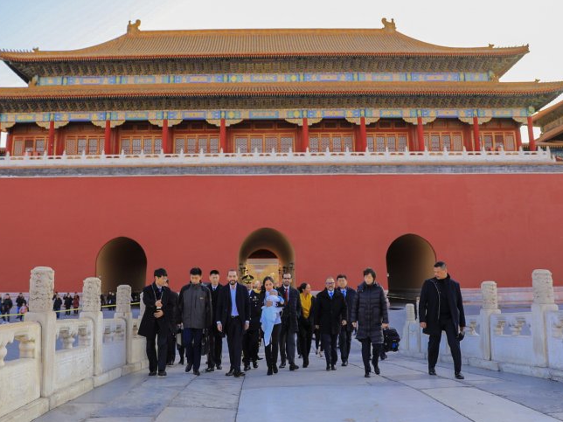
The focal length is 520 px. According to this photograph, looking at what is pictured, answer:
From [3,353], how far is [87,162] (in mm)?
13507

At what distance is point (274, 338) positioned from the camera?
22.5 feet

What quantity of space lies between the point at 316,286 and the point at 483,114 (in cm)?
892

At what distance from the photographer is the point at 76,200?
16.2m

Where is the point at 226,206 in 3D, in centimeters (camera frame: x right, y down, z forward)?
(-172, -14, 1636)

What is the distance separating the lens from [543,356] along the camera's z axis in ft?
19.8

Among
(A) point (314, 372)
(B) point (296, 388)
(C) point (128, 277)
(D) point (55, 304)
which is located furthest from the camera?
(C) point (128, 277)

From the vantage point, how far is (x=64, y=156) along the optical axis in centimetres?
1637

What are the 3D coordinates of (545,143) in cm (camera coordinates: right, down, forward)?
(1004, -257, 2038)

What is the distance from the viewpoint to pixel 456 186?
16.9 m

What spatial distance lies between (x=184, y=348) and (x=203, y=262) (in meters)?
8.21

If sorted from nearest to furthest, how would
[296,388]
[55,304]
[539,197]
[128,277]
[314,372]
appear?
[296,388] < [314,372] < [55,304] < [539,197] < [128,277]

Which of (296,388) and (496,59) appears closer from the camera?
(296,388)

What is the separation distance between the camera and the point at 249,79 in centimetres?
1996

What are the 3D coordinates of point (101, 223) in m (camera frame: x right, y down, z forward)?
(-5.62, 0.38, 16.13)

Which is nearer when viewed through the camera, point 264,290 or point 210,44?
point 264,290

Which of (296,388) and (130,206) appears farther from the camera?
(130,206)

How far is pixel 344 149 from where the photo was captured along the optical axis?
1904cm

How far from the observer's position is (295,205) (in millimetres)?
16455

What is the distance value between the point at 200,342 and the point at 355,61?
1557cm

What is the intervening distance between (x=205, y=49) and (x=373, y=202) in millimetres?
10101

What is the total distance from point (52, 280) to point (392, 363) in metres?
5.17

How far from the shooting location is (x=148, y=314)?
653 centimetres
